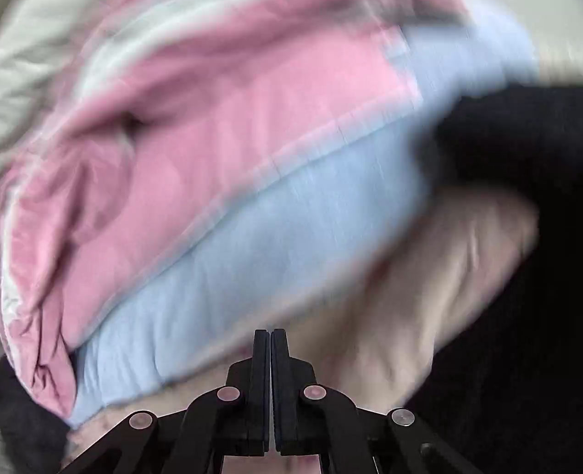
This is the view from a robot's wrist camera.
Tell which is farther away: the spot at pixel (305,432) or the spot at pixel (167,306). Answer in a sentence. Between the spot at pixel (305,432) and the spot at pixel (167,306), the more distant from the lens is the spot at pixel (167,306).
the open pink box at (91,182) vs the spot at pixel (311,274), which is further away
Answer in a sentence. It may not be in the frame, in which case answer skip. skip
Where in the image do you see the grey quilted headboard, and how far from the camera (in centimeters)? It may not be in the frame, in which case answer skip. skip
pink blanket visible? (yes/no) yes
